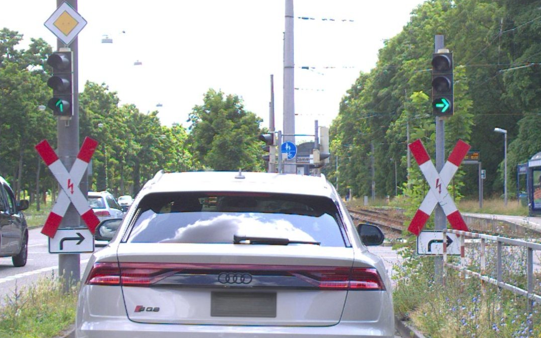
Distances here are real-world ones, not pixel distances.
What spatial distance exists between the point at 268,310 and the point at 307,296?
25cm

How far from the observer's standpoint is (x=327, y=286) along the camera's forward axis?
989 cm

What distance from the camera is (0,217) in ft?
98.2

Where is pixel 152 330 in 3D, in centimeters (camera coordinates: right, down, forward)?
(-68, 92, 993)

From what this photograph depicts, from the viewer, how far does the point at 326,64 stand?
5745cm

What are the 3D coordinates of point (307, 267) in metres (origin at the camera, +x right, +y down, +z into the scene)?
(0.21, 0.57, 9.97)

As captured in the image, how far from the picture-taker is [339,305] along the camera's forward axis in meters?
9.94

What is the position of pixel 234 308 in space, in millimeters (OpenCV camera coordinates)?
(-205, 796, 9962)

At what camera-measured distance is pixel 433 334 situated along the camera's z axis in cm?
1760

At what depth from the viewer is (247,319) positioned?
388 inches

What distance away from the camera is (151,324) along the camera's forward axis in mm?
9943

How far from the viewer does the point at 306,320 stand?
390 inches

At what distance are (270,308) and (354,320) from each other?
1.61ft

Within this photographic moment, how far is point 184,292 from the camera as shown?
995 centimetres
